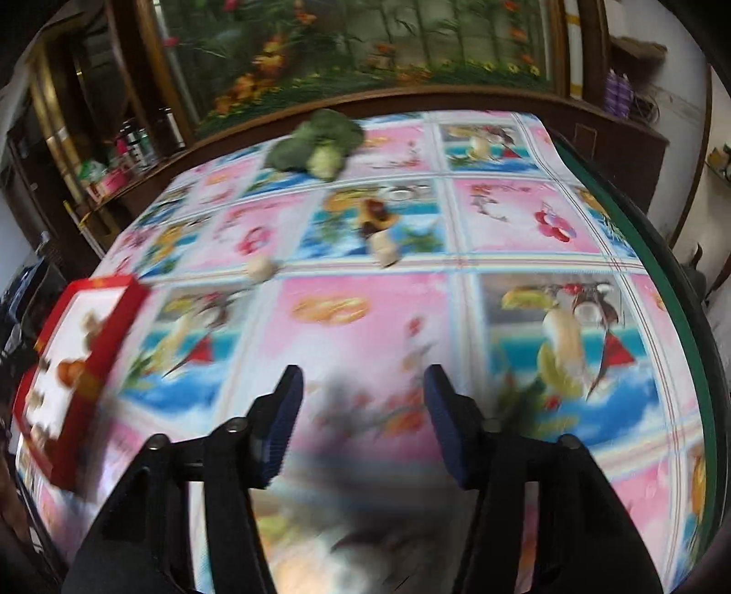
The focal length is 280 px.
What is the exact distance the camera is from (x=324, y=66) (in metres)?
0.87

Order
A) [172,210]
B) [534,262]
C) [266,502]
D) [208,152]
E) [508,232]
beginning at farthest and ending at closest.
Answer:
[208,152]
[172,210]
[508,232]
[534,262]
[266,502]

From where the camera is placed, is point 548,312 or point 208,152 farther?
point 208,152

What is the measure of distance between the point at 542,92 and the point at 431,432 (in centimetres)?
131.1

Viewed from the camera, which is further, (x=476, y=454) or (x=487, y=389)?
(x=487, y=389)

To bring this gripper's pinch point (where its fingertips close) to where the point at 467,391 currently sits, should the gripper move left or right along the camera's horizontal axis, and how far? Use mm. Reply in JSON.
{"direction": "right", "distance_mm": 54}

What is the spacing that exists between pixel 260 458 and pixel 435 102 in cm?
118.2

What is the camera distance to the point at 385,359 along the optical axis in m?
0.16

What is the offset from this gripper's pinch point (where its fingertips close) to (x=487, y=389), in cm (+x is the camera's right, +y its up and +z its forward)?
(6.4, -0.9, 0.3)

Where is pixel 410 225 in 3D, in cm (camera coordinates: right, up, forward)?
(4.2, 6.5, 23.2)

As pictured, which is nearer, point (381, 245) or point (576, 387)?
point (576, 387)

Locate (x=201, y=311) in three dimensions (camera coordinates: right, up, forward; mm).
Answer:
(-137, -8, 213)

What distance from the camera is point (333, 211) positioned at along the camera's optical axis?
0.883 ft

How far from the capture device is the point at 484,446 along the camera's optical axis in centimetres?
6.8

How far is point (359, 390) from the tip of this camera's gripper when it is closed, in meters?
0.02

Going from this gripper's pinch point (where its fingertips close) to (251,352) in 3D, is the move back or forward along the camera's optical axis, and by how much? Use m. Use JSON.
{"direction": "forward", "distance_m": 0.047}

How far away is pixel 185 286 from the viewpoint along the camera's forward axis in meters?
0.24

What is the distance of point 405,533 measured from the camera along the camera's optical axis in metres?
0.09

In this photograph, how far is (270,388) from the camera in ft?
0.51

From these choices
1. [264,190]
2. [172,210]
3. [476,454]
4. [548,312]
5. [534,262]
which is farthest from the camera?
[172,210]

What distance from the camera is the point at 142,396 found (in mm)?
166

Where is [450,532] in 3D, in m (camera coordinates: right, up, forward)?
(0.039, -0.103, 0.090)

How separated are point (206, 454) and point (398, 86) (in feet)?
4.05

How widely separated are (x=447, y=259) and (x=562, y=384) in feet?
0.39

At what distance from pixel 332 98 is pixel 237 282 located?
3.519ft

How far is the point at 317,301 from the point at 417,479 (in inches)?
5.14

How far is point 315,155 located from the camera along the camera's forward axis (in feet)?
0.99
